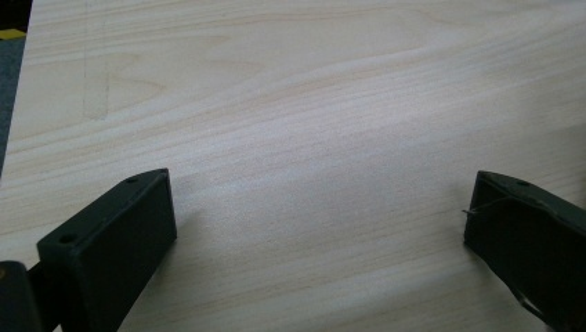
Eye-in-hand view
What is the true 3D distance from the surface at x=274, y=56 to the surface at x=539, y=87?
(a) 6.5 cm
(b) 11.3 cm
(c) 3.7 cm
(b) 11.3 cm

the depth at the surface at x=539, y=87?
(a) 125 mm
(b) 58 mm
(a) 125 mm

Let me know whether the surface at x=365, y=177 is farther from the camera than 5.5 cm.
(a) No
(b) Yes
(b) Yes

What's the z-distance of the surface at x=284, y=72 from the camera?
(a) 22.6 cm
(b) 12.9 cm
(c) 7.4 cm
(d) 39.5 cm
(b) 12.9 cm

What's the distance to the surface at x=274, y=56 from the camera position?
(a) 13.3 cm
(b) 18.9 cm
(a) 13.3 cm

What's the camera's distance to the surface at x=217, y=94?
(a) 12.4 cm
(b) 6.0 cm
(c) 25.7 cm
(a) 12.4 cm

